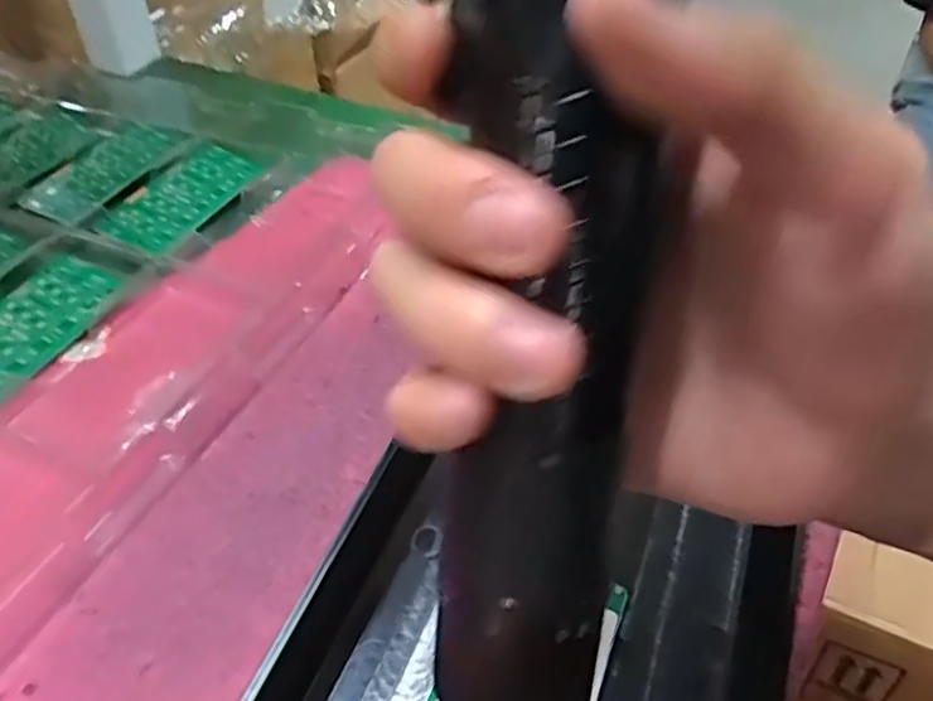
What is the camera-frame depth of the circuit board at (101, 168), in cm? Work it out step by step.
Edges: (41, 216), (171, 130)
Physical size across the line of sight ≈ 9.5 cm
Size in pixels = sqrt((171 - 41)^2 + (216 - 130)^2) = 156 px
Focal length ≈ 790 px
Depth = focal length * physical size / size in pixels = 790 * 9.5 / 156 = 48.1 cm
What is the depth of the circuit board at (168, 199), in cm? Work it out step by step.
Edges: (123, 243), (243, 155)
Physical size across the line of sight ≈ 8.5 cm
Size in pixels = sqrt((243 - 123)^2 + (243 - 155)^2) = 149 px
Depth = focal length * physical size / size in pixels = 790 * 8.5 / 149 = 45.1 cm
